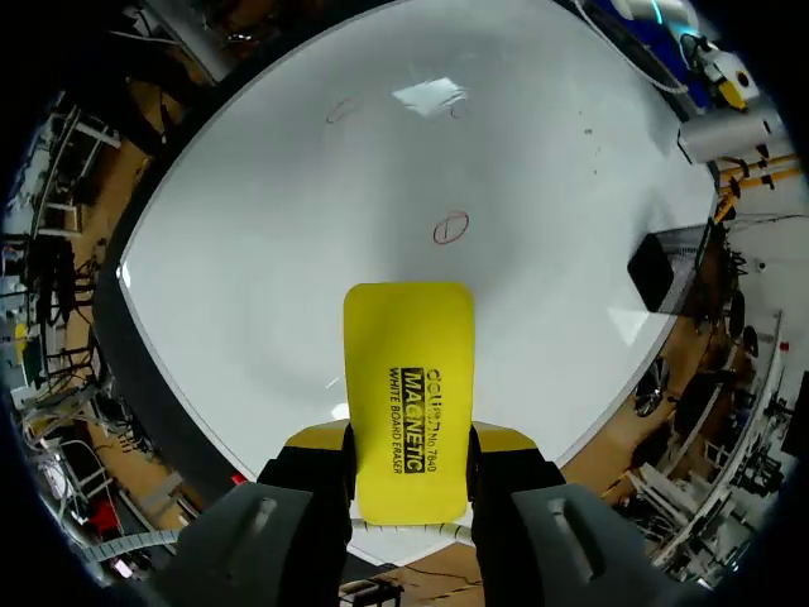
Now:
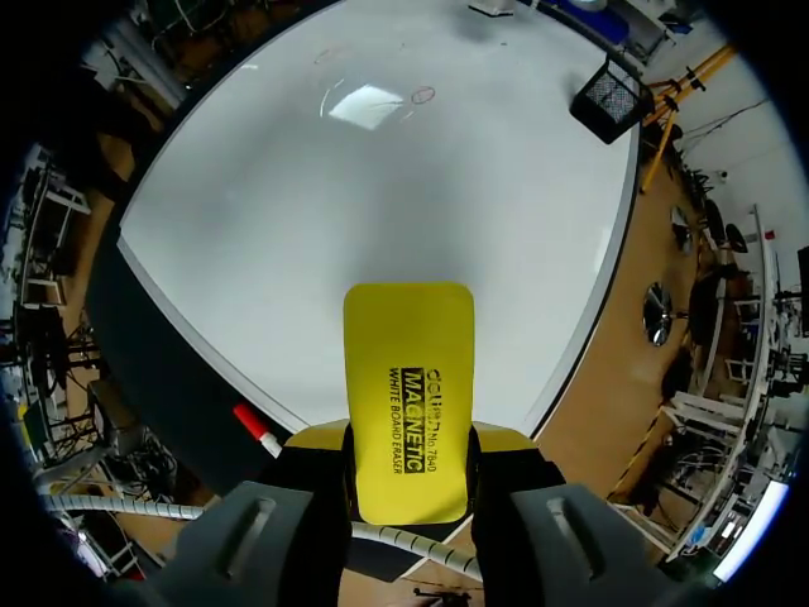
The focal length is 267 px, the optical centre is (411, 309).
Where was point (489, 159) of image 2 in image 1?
[497, 347]
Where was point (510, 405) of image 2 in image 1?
[436, 530]
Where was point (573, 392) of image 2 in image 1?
hidden
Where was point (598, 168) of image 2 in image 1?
[621, 349]
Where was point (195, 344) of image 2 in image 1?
[198, 423]
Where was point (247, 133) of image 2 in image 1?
[235, 222]
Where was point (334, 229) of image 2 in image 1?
[317, 392]
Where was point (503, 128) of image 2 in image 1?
[533, 299]
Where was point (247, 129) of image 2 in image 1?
[236, 215]
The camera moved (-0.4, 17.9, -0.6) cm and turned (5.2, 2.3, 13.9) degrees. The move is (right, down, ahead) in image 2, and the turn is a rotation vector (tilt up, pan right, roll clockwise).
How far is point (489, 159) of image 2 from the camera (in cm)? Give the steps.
In image 1: (497, 347)
Lens distortion: too large to triangulate
Depth: about 22.1 cm
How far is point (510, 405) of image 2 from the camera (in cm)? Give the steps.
In image 1: (436, 530)
Lens distortion: too large to triangulate
Depth: about 21.6 cm
